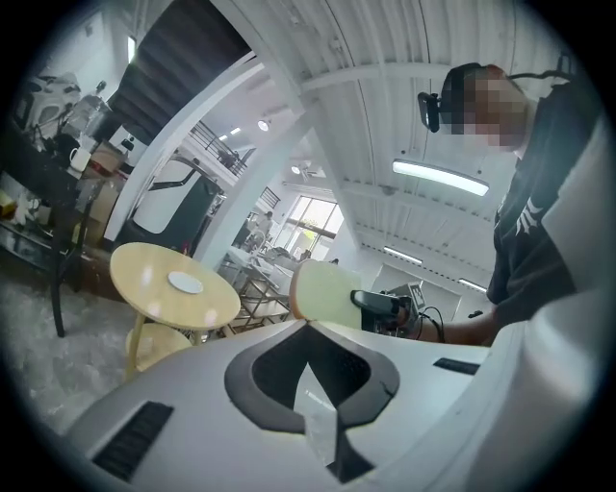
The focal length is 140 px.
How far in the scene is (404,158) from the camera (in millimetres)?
1528

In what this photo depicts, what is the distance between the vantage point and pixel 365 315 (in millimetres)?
235

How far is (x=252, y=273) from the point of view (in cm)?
119.7

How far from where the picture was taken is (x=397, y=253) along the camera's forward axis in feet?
12.260

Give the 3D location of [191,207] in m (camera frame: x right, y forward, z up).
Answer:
(-1.157, 1.186, 0.391)

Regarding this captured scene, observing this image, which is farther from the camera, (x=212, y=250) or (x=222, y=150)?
(x=222, y=150)

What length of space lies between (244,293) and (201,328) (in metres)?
0.959

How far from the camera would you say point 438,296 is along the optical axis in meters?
4.003

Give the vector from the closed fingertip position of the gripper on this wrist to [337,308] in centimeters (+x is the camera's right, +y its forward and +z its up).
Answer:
(3.7, 9.9, -4.2)

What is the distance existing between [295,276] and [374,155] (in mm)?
2274

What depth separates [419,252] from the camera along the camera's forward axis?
3.347 meters

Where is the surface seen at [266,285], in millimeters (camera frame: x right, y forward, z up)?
(-353, 1173, -333)

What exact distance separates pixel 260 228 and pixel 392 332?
439.7 centimetres

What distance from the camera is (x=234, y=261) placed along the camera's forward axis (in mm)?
1232

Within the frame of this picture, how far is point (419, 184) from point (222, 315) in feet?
8.665

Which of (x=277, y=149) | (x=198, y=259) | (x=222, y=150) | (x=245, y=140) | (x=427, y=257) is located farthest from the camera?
(x=245, y=140)

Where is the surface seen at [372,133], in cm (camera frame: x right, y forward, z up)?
(79.8, 145.9, 142.3)

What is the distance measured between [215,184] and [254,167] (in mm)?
474

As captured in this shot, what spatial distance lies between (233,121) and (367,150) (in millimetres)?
6102

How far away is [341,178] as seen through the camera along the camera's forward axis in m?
2.554

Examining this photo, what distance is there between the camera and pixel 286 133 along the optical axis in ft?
4.213

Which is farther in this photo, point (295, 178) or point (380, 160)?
point (295, 178)

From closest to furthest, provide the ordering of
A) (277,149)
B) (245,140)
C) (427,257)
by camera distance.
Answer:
(277,149) < (427,257) < (245,140)

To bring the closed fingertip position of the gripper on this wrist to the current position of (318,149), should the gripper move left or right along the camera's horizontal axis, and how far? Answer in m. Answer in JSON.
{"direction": "right", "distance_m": 0.140}

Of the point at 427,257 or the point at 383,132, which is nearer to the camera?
the point at 383,132

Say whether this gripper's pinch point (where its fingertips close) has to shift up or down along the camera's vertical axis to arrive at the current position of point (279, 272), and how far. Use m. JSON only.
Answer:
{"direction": "down", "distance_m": 0.196}

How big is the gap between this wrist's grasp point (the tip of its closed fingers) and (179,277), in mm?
630
